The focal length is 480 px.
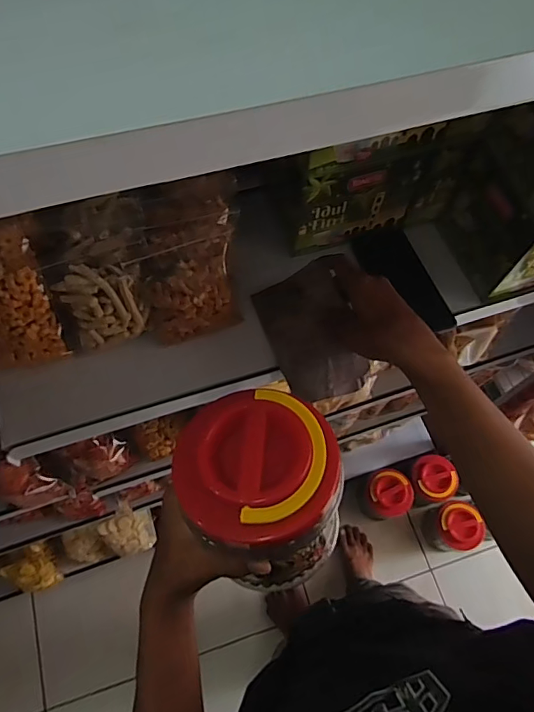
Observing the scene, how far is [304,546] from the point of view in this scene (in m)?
0.43

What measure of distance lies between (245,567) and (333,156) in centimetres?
40.1

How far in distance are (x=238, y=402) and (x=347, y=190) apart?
0.29 metres

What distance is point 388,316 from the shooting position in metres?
0.47

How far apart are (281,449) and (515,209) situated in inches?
14.79

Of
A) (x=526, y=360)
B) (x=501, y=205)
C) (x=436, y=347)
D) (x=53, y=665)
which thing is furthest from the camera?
(x=53, y=665)

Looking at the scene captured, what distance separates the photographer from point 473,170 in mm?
564

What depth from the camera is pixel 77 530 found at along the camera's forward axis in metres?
1.32

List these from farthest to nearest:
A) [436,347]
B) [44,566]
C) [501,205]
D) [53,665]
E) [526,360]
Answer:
[53,665]
[44,566]
[526,360]
[501,205]
[436,347]

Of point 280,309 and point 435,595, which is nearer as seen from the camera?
point 280,309

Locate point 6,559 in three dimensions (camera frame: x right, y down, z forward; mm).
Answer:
(-727, 567, 1332)

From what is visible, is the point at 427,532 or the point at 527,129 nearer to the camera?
the point at 527,129

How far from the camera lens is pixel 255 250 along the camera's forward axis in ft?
2.28

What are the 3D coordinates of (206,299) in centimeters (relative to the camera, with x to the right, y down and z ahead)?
(-6.8, -6.4, 53.6)

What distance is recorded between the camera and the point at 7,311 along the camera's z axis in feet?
1.61

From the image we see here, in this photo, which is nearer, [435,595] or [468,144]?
[468,144]

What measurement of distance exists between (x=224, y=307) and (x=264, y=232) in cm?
18.3

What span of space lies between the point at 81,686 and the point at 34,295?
4.934ft

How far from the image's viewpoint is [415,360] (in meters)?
0.47

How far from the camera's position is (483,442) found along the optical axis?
0.47 meters

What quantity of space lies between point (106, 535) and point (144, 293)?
1.02 metres

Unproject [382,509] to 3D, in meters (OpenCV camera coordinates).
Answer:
(0.356, 0.476, 1.480)

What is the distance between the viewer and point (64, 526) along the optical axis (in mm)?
1113
